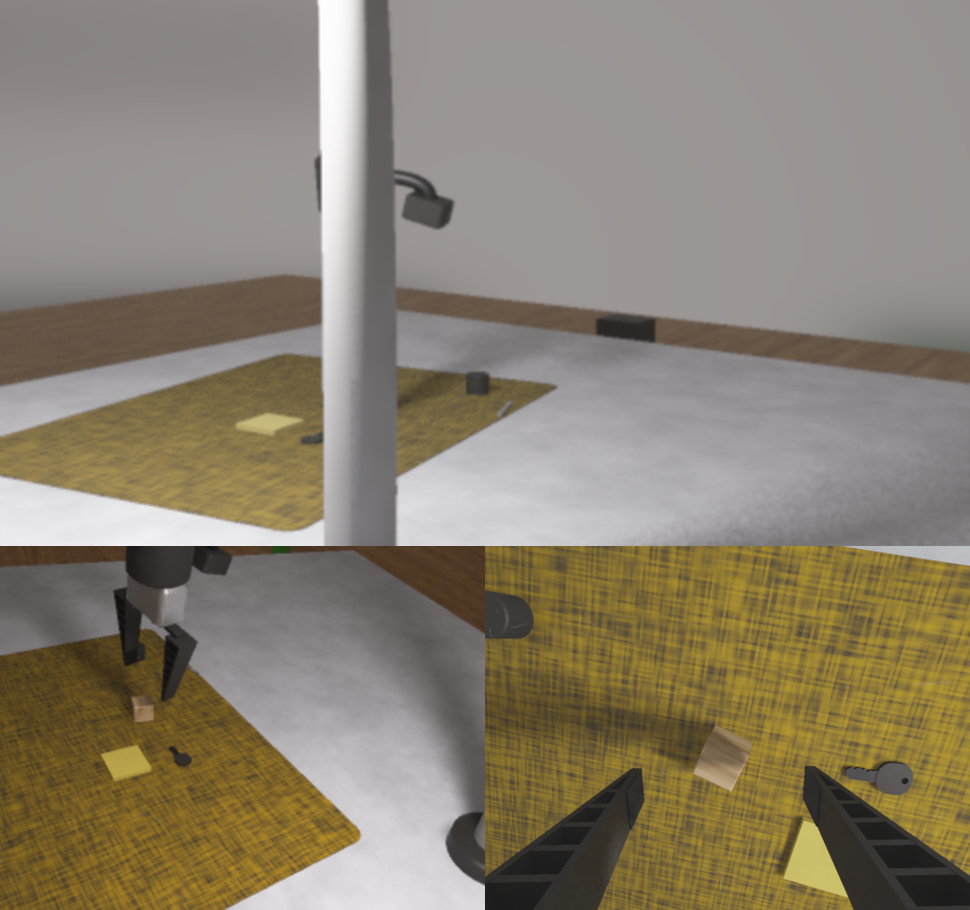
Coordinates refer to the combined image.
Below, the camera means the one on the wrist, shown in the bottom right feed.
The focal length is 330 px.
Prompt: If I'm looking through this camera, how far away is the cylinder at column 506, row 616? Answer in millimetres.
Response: approx. 180 mm

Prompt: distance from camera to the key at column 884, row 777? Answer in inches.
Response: approx. 7.7 in

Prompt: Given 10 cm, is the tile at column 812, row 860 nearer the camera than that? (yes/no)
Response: no

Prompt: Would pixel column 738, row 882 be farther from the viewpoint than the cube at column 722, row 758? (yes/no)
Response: yes

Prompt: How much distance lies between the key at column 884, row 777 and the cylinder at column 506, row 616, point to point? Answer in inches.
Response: approx. 9.1 in

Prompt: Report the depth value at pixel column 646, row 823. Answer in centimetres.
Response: approx. 22.8 cm

